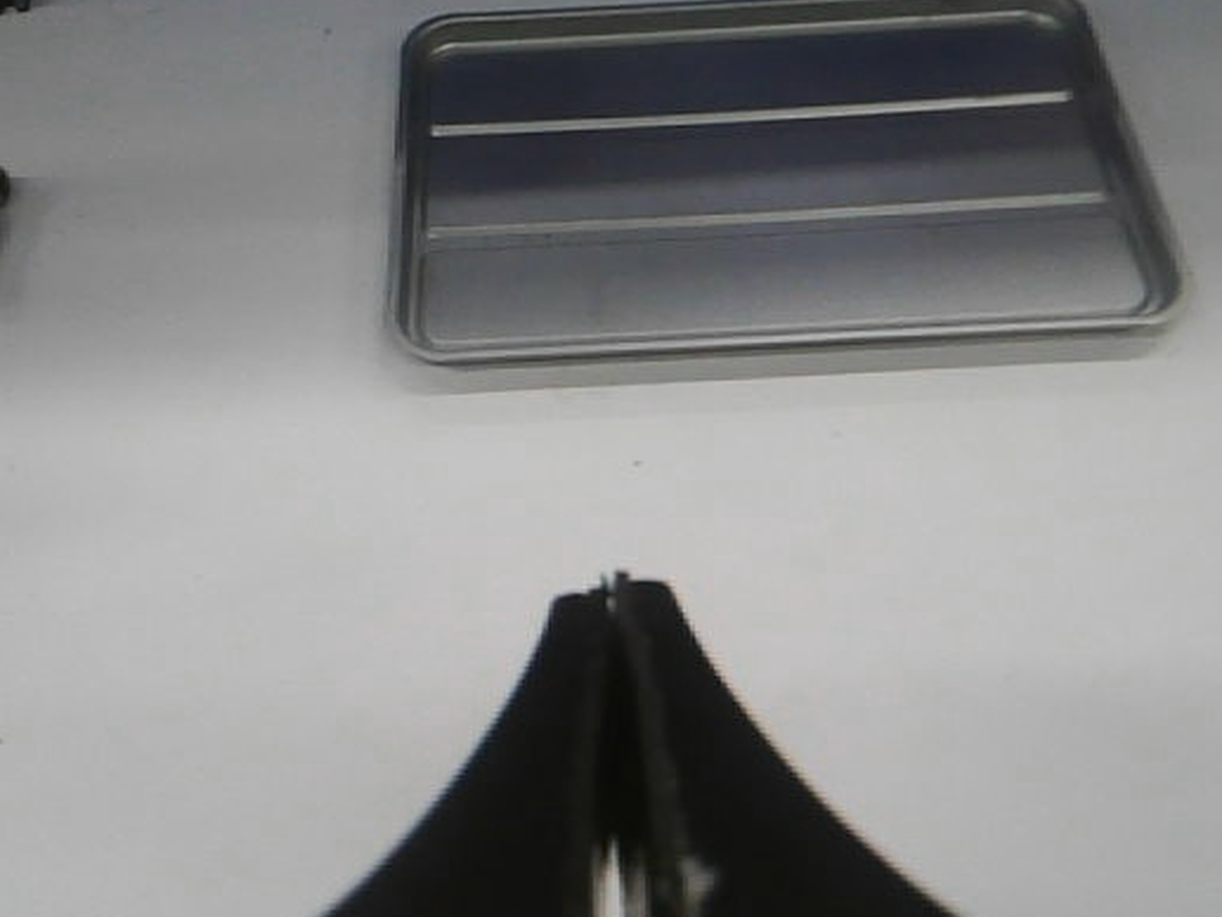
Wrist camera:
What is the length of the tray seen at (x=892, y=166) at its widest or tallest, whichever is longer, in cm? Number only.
23.4
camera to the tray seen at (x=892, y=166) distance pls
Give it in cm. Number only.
37.7
